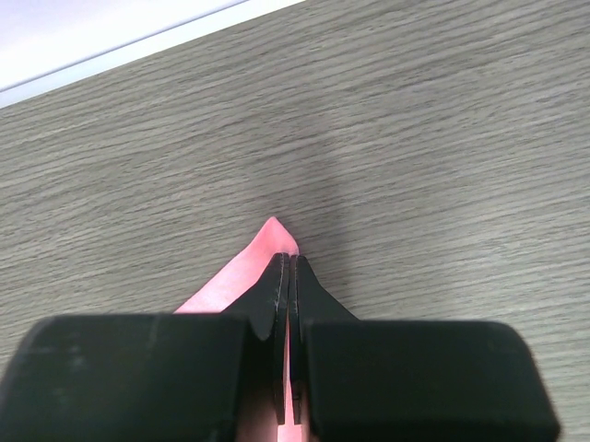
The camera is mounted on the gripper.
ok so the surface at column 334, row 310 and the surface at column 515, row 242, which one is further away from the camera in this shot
Measured from the camera, the farther of the surface at column 334, row 310 and the surface at column 515, row 242 is the surface at column 515, row 242.

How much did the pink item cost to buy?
Can't tell from the photo.

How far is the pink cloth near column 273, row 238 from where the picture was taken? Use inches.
Looking through the camera, the pink cloth near column 273, row 238 is about 6.0 in away.

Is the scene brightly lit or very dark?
Brightly lit.

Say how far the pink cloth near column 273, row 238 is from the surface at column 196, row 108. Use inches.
The distance separating the pink cloth near column 273, row 238 and the surface at column 196, row 108 is roughly 2.6 in.

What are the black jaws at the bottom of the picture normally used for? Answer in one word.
Gripping

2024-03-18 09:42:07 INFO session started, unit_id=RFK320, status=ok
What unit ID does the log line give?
RFK320

